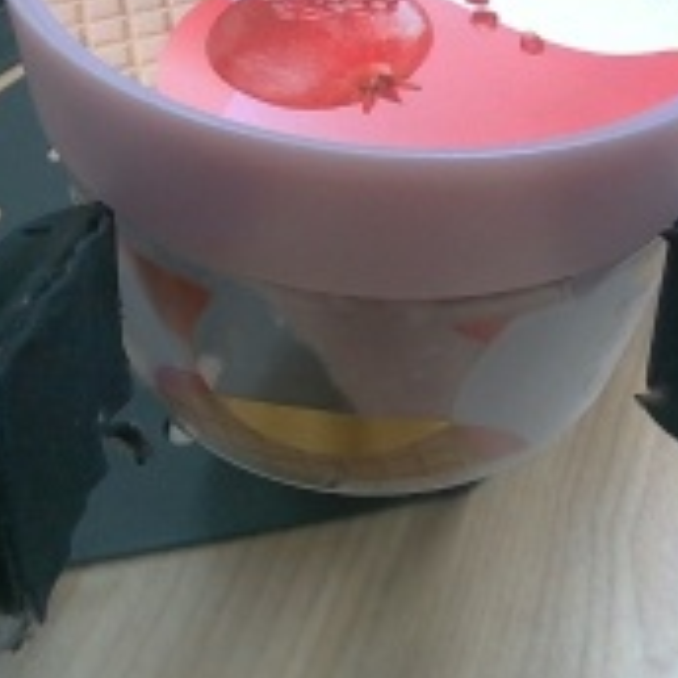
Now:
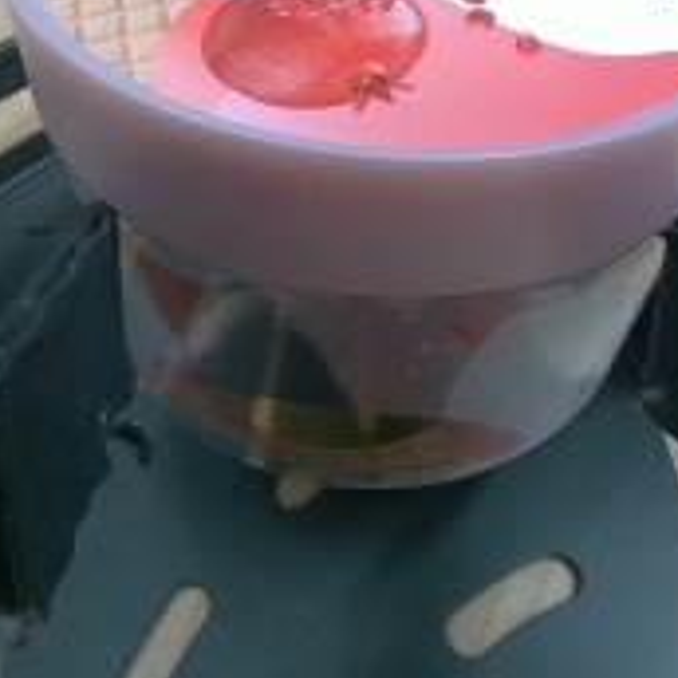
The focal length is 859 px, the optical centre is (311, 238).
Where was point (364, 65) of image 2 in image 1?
moved
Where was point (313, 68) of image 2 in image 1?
moved
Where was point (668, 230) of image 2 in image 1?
on the gripper
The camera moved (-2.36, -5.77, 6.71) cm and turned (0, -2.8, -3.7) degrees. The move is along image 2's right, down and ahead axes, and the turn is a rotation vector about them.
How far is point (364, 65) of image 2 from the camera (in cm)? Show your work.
In image 1: it moved, so can't triangulate
Depth by eye: about 7.5 cm
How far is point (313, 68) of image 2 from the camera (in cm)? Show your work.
In image 1: it moved, so can't triangulate
Depth by eye: about 7.5 cm
